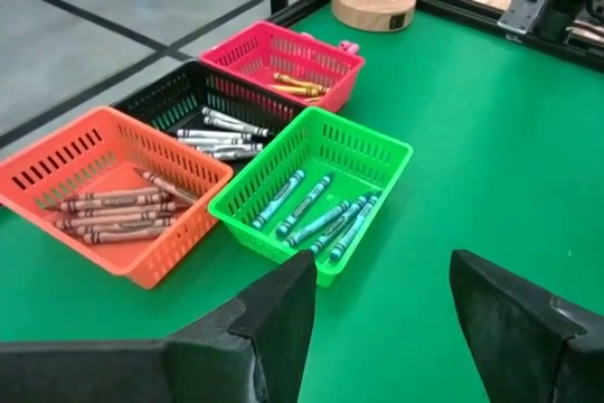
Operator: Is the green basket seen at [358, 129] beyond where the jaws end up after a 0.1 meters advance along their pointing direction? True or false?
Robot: true
